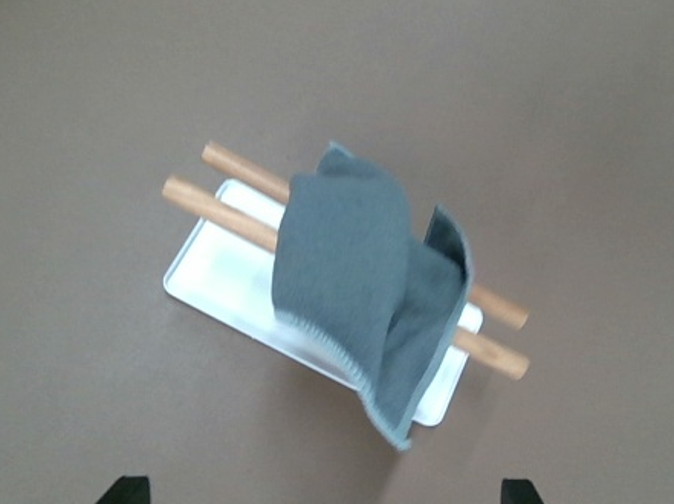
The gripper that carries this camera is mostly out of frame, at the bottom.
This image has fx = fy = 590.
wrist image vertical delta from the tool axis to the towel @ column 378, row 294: 3.2 centimetres up
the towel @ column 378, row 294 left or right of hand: right
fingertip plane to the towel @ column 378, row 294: 17.0 centimetres
